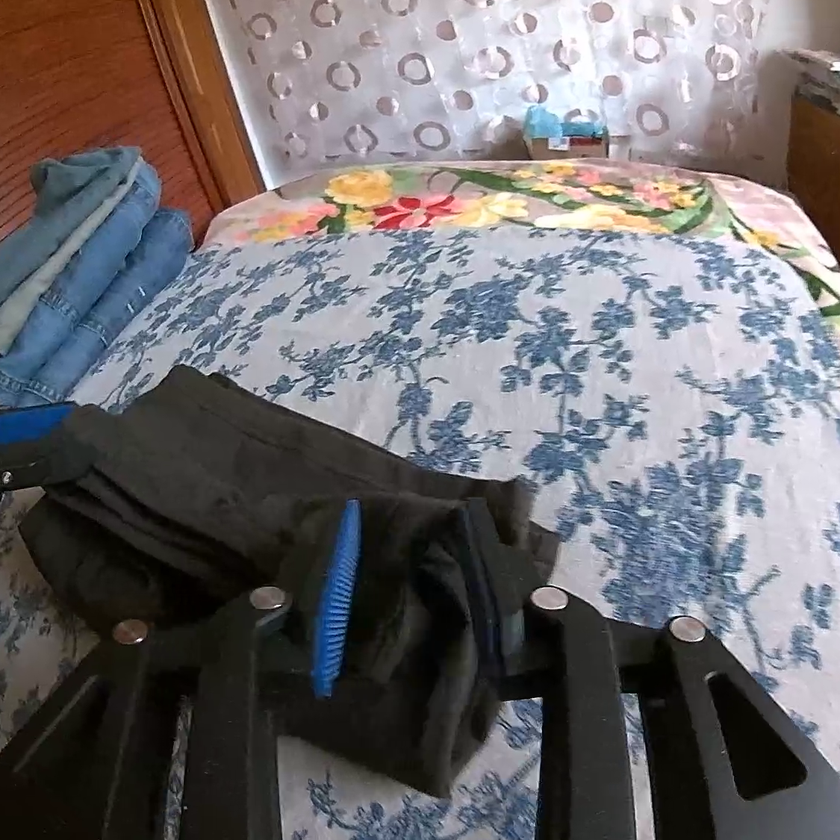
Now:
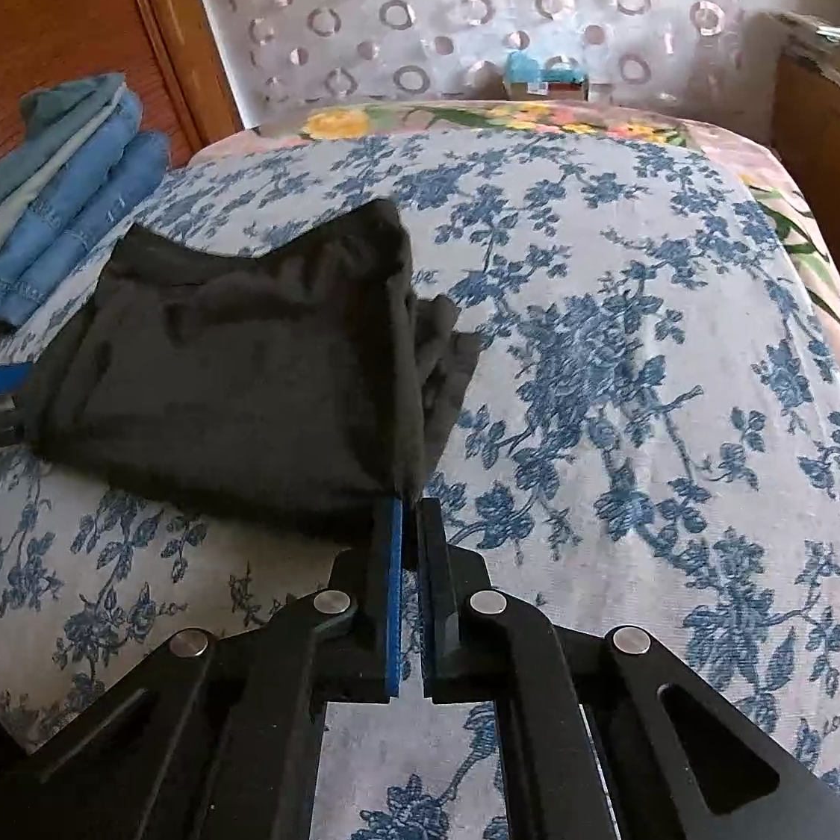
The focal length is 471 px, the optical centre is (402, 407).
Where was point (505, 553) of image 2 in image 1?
hidden
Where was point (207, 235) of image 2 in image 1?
[238, 351]
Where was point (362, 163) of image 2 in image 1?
[407, 267]
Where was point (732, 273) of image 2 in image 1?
[805, 415]
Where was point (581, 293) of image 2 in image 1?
[662, 460]
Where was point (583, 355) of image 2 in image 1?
[668, 543]
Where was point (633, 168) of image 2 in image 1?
[697, 277]
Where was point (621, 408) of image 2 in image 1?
[703, 603]
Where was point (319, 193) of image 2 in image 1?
[362, 308]
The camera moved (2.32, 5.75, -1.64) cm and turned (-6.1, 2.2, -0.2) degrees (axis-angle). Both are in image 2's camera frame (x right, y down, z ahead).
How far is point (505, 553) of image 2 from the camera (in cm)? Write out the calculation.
Match in image 1: hidden, so can't triangulate
Depth by eye: about 14.2 cm
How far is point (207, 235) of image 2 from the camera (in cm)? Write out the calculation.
Match in image 1: (238, 351)
Lens distortion: too large to triangulate
Depth by eye: about 31.7 cm
